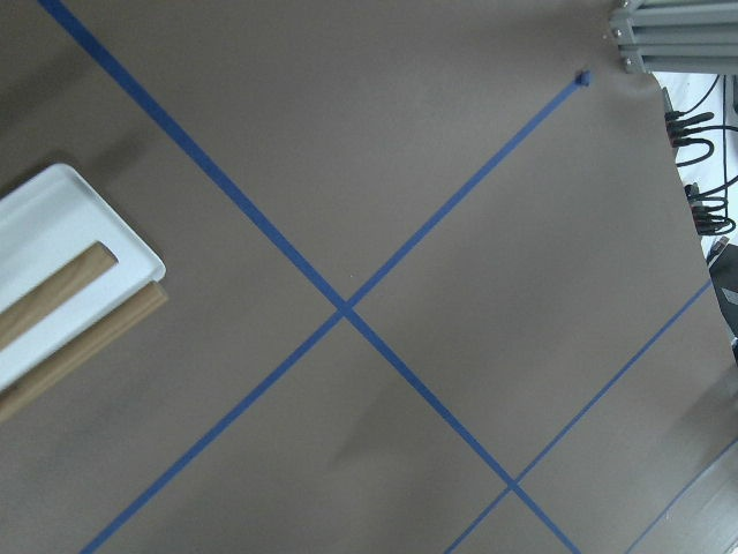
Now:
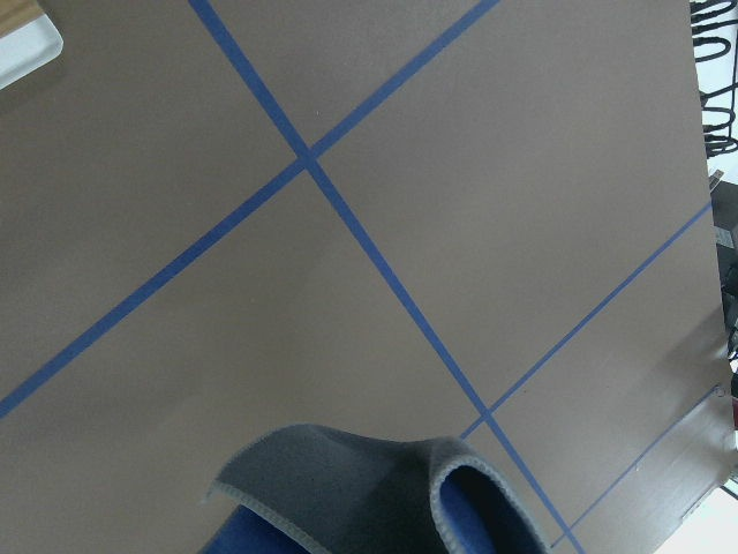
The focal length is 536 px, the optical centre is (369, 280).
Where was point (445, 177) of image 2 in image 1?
[461, 301]
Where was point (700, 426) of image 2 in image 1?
[728, 472]
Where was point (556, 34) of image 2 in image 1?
[548, 177]
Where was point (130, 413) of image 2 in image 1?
[214, 516]
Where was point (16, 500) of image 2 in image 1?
out of view
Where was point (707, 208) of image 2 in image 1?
[708, 285]
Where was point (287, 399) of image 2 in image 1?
[338, 491]
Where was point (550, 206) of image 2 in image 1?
[556, 308]
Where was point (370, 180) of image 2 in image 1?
[398, 314]
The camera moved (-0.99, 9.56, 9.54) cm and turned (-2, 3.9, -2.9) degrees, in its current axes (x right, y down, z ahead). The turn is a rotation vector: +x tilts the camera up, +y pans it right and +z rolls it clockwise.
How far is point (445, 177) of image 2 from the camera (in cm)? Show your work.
Same point in image 1: (461, 301)
Lens distortion: small
Corrected for the turn = (461, 301) rotated by (2, -3.9, 2.9) degrees = (423, 286)
Shift in y = 286 - 177 = 109 px
Pixels from centre = 286 - 280 = 6 px
Depth = (focal length * move down - pixels from centre * move ahead) / shift = (536 * 9.56 - 6 * 9.54) / 109 = (5124.16 - 57.24) / 109 = 5066.92 / 109 = 46.5 cm
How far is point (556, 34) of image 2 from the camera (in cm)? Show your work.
Same point in image 1: (548, 177)
Lens distortion: small
Corrected for the turn = (548, 177) rotated by (2, -3.9, 2.9) degrees = (515, 168)
Shift in y = 168 - 34 = 134 px
Pixels from centre = 168 - 280 = -112 px
Depth = (focal length * move down - pixels from centre * move ahead) / shift = (536 * 9.56 - (-112) * 9.54) / 134 = (5124.16 - (-1068.48)) / 134 = 6192.64 / 134 = 46.2 cm
